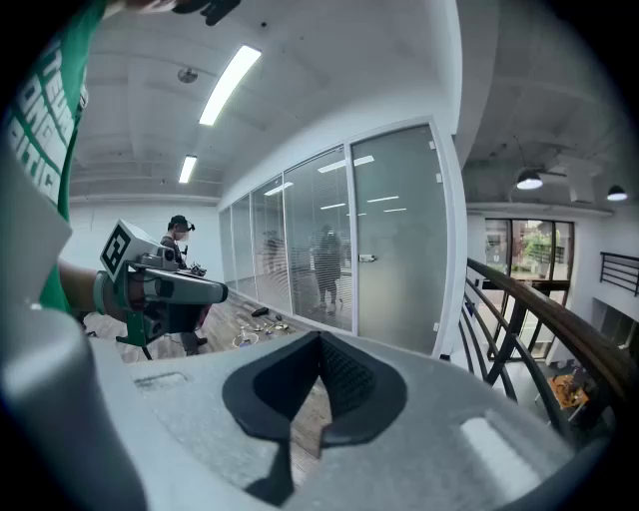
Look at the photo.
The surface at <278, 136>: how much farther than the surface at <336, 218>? 44 centimetres.
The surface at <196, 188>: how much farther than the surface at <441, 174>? 235 centimetres.
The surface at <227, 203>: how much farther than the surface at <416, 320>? 226 centimetres.
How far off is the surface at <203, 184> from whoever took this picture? 347 centimetres.
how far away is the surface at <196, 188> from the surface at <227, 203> 117 centimetres.
